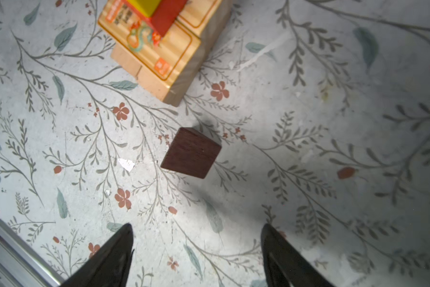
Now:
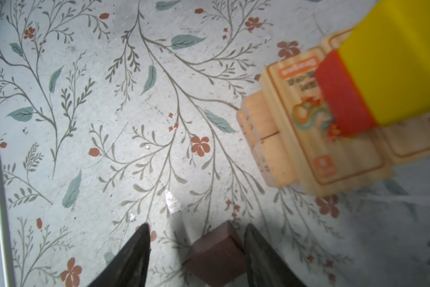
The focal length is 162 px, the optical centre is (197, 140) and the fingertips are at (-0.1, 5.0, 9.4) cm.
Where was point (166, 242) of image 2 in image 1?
[137, 191]
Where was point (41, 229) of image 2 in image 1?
[60, 242]
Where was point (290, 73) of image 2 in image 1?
[113, 15]
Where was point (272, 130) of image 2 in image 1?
[138, 65]
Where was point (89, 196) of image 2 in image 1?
[74, 199]
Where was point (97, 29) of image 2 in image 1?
out of view
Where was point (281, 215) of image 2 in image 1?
[195, 121]
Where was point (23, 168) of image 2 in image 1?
[21, 214]
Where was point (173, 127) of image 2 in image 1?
[96, 112]
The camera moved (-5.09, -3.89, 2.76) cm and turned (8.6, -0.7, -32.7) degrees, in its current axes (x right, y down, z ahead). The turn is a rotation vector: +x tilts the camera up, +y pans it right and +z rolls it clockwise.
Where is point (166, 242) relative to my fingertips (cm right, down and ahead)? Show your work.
In image 1: (137, 191)
Lens distortion: small
Corrected for the turn = (137, 191) rotated by (-8.6, 0.7, 32.7) degrees = (111, 175)
Parallax in y = 175 − 242 = -67 px
Pixels from centre = 175 − 140 = 35 px
Depth = (focal length × move down − pixels from centre × move ahead) ÷ parallax = (162 × (-3.89) − 35 × 2.76) ÷ (-67) = (-630.18 − 96.6) ÷ (-67) = -726.78 ÷ (-67) = 10.8 cm
Right of the camera ≈ -2.1 cm
Down from the camera ≈ 6.3 cm
Offset = (right, down, depth) − fingertips = (-2.1, 6.3, 10.8) − (-0.1, 5.0, 9.4) = (-2.0, 1.3, 1.4) cm
If I closed now, would that point be between the fingertips? no
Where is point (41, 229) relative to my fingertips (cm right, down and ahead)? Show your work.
In image 1: (60, 242)
Lens distortion: small
Corrected for the turn = (60, 242) rotated by (-8.6, 0.7, 32.7) degrees = (12, 177)
Parallax in y = 177 − 229 = -52 px
Pixels from centre = 177 − 140 = 37 px
Depth = (focal length × move down − pixels from centre × move ahead) ÷ parallax = (162 × (-3.89) − 37 × 2.76) ÷ (-52) = (-630.18 − 102.12) ÷ (-52) = -732.3 ÷ (-52) = 14.1 cm
Right of the camera ≈ -13.7 cm
Down from the camera ≈ 7.3 cm
Offset = (right, down, depth) − fingertips = (-13.7, 7.3, 14.1) − (-0.1, 5.0, 9.4) = (-13.6, 2.3, 4.7) cm
If I closed now, would that point be between the fingertips? no
